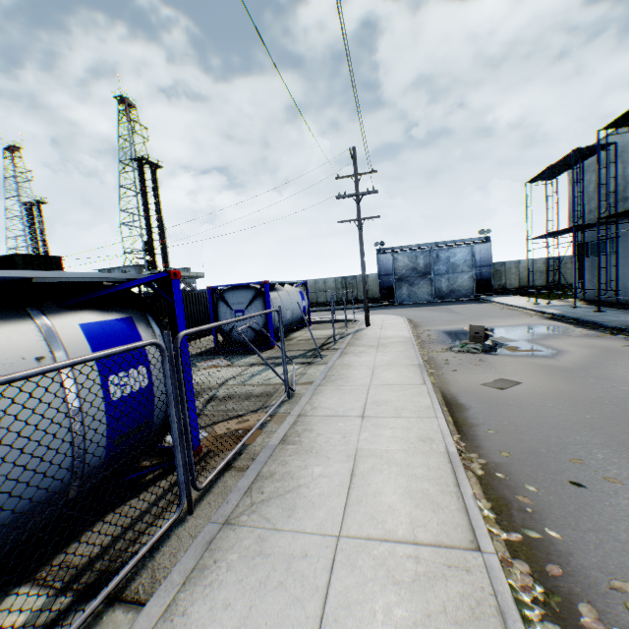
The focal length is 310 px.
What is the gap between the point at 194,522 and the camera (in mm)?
3643

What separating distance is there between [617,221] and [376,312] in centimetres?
1646

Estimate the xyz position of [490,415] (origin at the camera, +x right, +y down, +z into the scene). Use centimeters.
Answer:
(343, 196, 612)

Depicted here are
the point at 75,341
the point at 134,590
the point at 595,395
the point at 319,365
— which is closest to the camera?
the point at 134,590

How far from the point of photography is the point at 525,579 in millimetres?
2820

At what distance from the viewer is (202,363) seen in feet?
40.1

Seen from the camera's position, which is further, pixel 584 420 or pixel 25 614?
pixel 584 420

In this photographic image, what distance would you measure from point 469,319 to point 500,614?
18.1 m

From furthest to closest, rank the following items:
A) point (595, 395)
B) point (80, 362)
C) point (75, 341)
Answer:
point (595, 395), point (75, 341), point (80, 362)

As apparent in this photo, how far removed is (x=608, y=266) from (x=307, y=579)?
23105mm

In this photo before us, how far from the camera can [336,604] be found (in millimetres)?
2562

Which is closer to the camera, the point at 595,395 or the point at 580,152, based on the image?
the point at 595,395

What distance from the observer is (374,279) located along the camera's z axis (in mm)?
35531

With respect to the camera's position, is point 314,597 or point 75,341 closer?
point 314,597

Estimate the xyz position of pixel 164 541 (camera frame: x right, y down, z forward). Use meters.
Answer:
(-1.62, 2.45, 3.40)

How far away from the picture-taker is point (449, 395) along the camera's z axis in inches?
287

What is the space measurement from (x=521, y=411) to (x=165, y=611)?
21.0 ft

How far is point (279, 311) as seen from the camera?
722cm

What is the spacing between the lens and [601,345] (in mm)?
10453

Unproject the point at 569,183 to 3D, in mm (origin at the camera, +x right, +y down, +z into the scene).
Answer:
(18487, -9511, 22797)

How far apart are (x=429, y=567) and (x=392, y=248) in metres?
34.4

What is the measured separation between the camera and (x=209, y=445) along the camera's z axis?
17.9 ft

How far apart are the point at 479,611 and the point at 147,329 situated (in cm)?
464
